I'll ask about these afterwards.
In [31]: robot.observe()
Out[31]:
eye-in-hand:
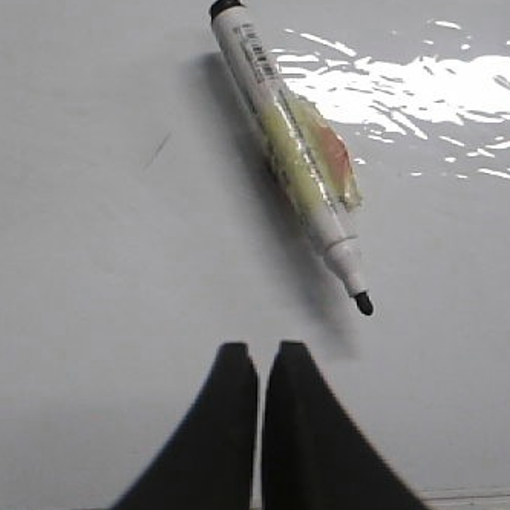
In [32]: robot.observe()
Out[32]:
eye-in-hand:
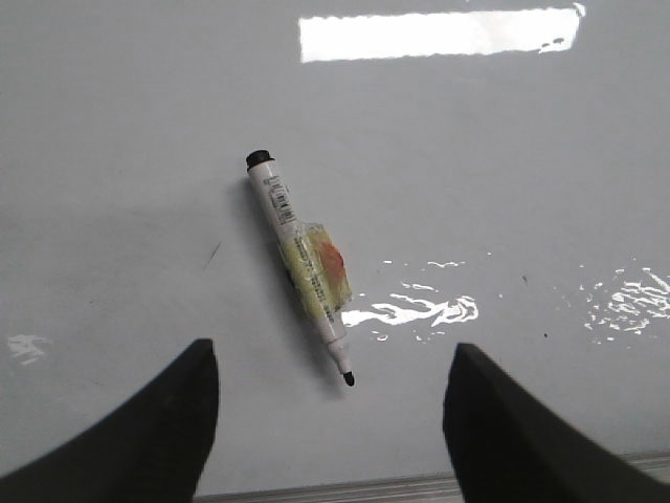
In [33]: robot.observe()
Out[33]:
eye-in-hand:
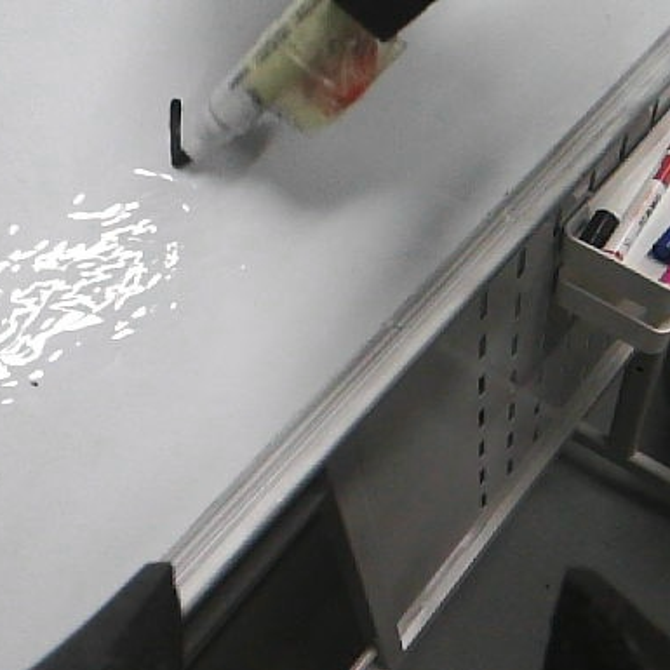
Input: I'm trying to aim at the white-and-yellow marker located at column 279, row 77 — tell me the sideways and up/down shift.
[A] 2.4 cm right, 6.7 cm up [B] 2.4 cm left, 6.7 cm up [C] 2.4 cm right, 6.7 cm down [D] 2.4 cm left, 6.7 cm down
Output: B
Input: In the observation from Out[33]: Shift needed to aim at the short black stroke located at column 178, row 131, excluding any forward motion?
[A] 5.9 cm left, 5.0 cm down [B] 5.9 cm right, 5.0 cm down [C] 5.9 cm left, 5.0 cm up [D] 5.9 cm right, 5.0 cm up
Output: C
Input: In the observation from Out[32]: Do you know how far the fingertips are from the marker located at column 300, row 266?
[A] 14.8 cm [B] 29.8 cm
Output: A
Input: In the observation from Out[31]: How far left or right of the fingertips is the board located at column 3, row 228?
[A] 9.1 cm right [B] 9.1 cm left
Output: B
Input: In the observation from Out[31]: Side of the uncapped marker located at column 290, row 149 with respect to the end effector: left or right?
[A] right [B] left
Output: A
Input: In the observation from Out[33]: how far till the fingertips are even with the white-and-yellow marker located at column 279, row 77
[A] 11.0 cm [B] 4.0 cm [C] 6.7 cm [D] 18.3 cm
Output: D
